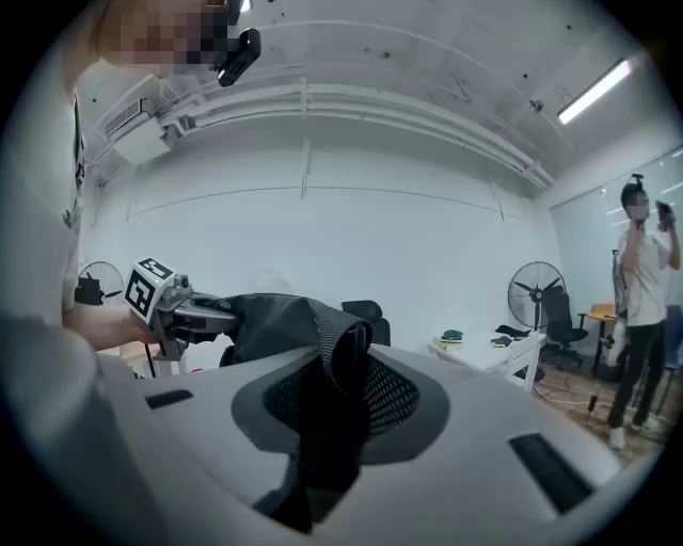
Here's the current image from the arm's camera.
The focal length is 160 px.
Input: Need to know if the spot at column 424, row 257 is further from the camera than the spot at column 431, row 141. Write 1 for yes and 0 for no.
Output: 0
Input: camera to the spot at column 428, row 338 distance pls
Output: 1.30 m
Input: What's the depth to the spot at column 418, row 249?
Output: 1.41 m
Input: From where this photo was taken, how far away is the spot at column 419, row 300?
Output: 1.34 m
